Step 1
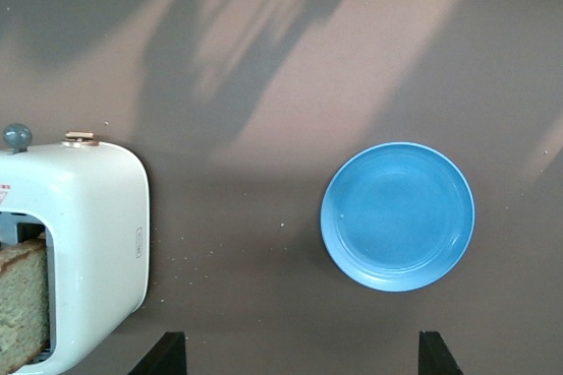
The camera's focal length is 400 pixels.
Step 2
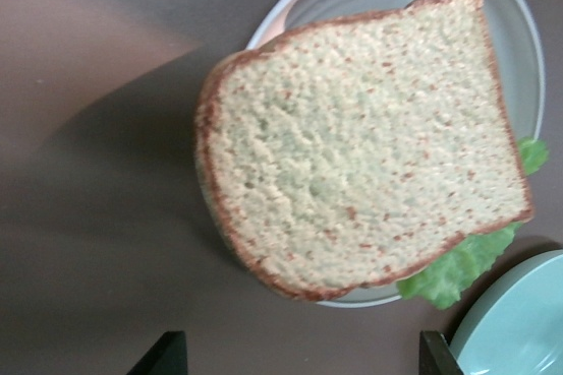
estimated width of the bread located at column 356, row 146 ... 122 millimetres
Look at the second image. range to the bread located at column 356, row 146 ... 147 millimetres
